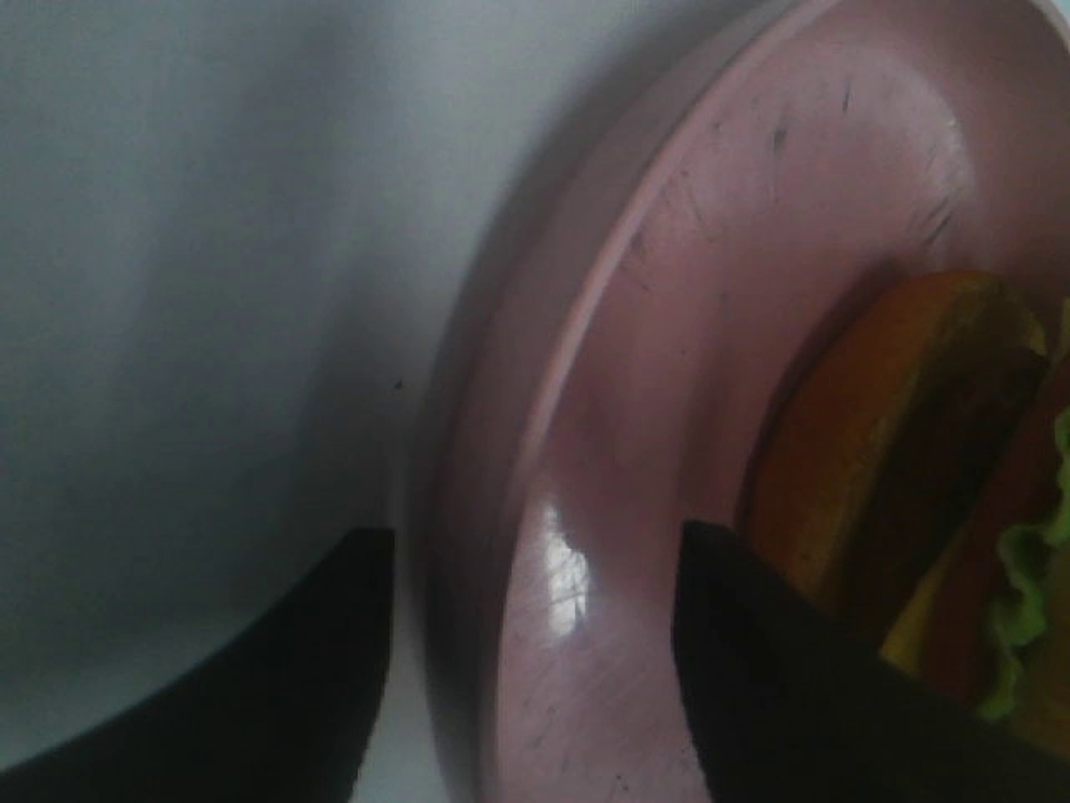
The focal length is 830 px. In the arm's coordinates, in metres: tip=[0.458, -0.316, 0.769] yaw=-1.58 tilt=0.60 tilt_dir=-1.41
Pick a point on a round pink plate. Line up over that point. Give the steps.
Round pink plate: pixel (569, 420)
Going straight down, the gripper lands at: (504, 561)
Offset right in the image ~ 0.011 m
Offset up in the image ~ 0.021 m
Image right, in the arm's axes = (cos(yaw), sin(yaw)) = (cos(-1.58), sin(-1.58)) = (-0.009, -1.000)
Image up, in the arm's axes = (-sin(yaw), cos(yaw)) = (1.000, -0.009)
Move = offset right * image right + offset up * image up = 0.011 * (-0.009, -1.000) + 0.021 * (1.000, -0.009) = (0.021, -0.011) m
Target = tip + move = (0.458, -0.316) + (0.021, -0.011) = (0.479, -0.327) m
Distance to move = sqrt(0.021**2 + (-0.011)**2) = 0.024 m
Lined up before the move (within 0.02 m)? 0.024 >= 0.02, so no
